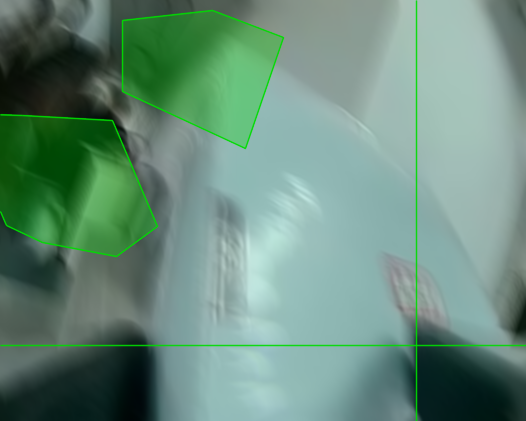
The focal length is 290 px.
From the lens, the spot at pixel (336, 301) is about 8.9 cm away.
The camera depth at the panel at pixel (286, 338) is 7.3 cm.
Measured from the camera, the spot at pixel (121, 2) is 299.9 cm away.
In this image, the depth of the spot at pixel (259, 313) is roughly 7.3 cm.
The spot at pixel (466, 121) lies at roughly 97.1 cm from the camera.
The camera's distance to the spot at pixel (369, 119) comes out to 69.9 cm.
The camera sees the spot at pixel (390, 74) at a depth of 71.4 cm.
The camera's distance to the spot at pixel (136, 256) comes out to 121.5 cm.
